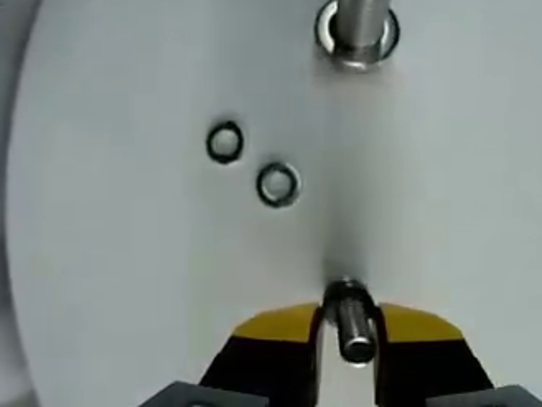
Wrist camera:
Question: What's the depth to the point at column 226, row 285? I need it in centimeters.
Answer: 15.1 cm.

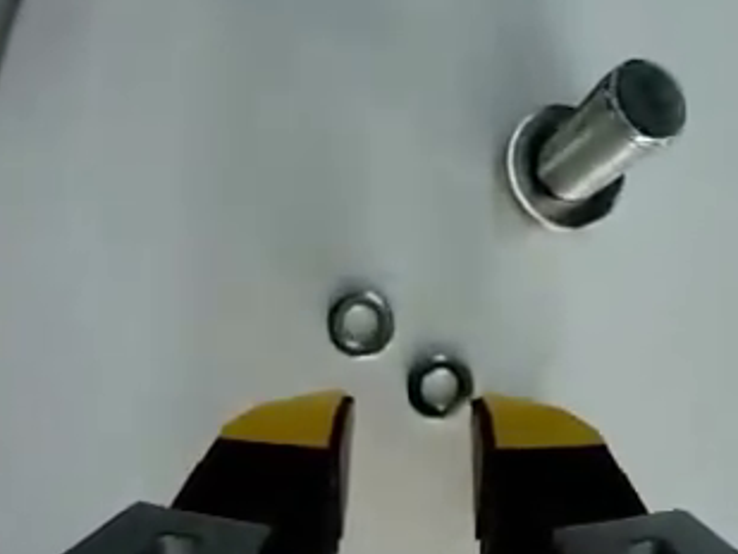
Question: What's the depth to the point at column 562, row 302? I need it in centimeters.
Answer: 14.6 cm.

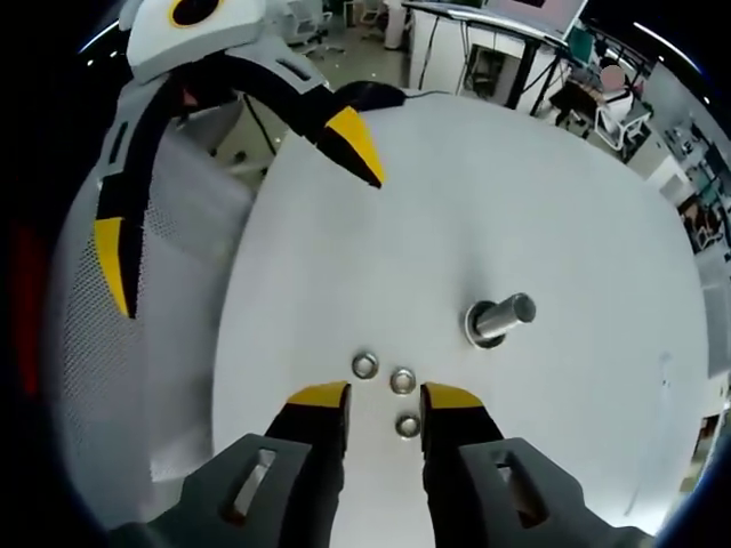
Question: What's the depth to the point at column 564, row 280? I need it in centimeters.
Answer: 19.1 cm.

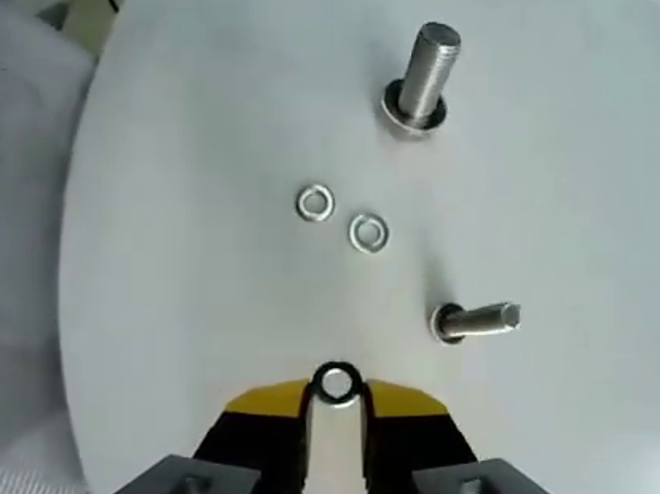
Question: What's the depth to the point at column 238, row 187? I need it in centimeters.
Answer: 16.7 cm.

